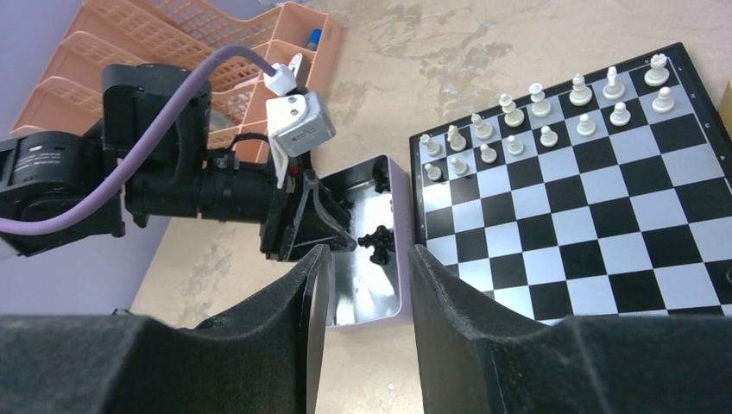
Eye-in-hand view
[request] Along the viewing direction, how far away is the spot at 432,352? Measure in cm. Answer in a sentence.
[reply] The depth at the spot at 432,352 is 9.0 centimetres.
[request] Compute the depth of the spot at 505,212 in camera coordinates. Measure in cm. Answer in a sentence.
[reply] The spot at 505,212 sits 37.1 centimetres from the camera.
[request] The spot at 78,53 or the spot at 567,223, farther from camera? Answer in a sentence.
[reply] Given the spot at 78,53 and the spot at 567,223, the farther one from the lens is the spot at 78,53.
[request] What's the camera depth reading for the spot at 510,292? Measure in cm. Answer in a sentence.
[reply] Along the camera's viewing axis, the spot at 510,292 is 34.2 centimetres out.
